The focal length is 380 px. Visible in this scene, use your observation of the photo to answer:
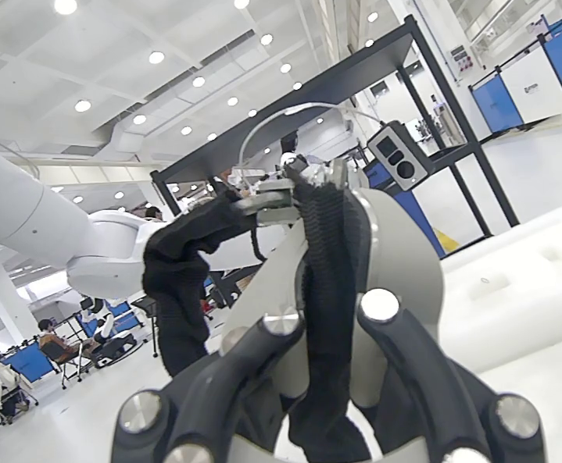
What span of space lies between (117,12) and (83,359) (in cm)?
436.8

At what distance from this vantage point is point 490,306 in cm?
34.6

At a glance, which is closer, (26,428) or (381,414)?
(381,414)

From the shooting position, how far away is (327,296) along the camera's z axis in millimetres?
111

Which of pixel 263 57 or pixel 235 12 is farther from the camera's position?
pixel 263 57

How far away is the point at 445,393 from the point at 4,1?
5.806 m

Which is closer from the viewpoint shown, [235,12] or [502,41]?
[502,41]

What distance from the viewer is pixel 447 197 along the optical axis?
3.379 m

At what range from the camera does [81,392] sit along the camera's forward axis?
403.4 centimetres

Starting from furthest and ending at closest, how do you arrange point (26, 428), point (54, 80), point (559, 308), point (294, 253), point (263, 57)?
point (263, 57) → point (54, 80) → point (26, 428) → point (559, 308) → point (294, 253)

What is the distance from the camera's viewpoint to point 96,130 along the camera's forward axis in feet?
22.901

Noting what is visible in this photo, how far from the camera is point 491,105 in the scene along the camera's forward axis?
175.32 inches

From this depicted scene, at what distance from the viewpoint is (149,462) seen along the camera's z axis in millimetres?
69

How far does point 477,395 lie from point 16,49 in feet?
20.870

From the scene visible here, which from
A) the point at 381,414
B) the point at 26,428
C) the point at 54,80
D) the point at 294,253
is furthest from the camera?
the point at 54,80

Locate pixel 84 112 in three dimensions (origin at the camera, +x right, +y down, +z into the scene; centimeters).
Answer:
(-324.1, -195.6, 659.4)

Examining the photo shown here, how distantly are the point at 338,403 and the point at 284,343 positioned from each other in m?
0.045

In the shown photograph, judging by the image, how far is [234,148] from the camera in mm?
1102

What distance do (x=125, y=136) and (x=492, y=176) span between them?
282.40 inches

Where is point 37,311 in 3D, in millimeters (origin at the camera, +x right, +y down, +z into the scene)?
(-3609, 1190, 6100)

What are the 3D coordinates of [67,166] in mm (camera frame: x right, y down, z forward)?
(-3581, -1086, 6787)

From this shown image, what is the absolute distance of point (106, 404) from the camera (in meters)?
3.183

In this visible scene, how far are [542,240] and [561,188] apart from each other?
227.3cm
